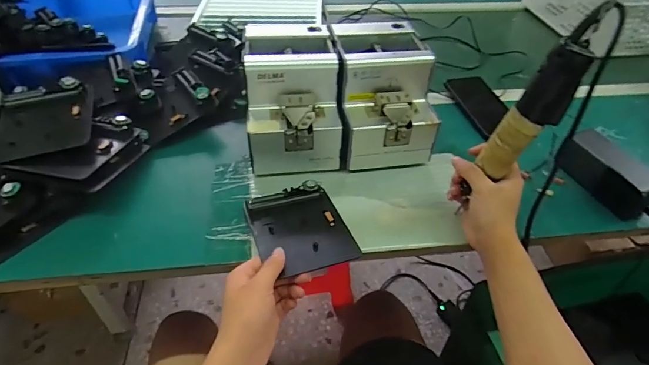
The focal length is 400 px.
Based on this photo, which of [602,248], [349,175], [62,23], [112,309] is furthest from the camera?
[602,248]

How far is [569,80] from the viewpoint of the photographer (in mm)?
387

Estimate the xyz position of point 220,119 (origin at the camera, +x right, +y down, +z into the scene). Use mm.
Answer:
(-175, -108, 672)

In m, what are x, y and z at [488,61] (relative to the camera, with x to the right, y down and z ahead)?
(0.362, -0.268, 0.871)

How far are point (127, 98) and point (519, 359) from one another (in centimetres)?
61.2

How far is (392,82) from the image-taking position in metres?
0.551

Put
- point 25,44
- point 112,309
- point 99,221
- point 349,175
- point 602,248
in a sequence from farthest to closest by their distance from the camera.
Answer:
point 602,248 > point 112,309 > point 25,44 > point 349,175 > point 99,221

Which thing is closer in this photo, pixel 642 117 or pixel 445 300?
pixel 642 117

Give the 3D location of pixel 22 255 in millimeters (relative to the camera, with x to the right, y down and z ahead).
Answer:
(-346, 84, 462)

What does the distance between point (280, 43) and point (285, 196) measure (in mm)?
232

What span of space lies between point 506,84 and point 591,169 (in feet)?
1.018

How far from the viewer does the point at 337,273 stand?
46.61 inches

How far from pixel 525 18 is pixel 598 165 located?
756 mm

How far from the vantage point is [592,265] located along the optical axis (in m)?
0.894

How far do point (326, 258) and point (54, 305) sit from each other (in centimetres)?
115.3

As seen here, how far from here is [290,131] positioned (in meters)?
0.521

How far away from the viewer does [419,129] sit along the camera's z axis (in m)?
0.545

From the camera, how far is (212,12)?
0.938 meters

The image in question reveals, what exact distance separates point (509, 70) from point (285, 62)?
0.535m

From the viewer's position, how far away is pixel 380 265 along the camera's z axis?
136.6 centimetres

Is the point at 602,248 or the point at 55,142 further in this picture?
the point at 602,248

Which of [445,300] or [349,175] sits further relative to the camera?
[445,300]

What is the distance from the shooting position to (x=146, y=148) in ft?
1.927
